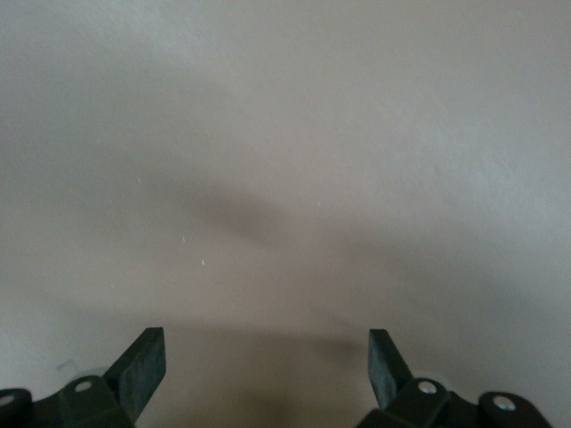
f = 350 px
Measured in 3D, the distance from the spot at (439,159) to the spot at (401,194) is 4.0 centimetres.
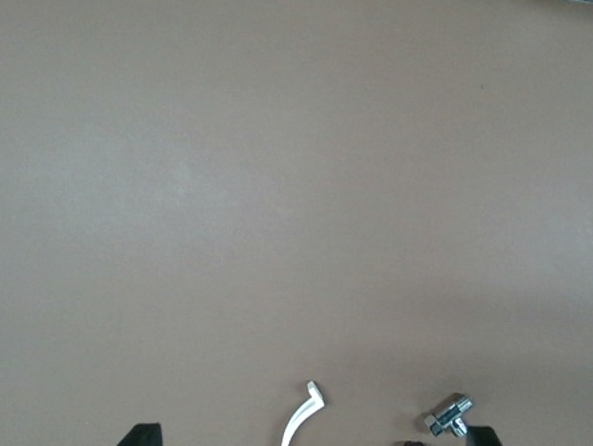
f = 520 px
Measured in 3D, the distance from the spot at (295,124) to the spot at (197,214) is 15.4 centimetres.
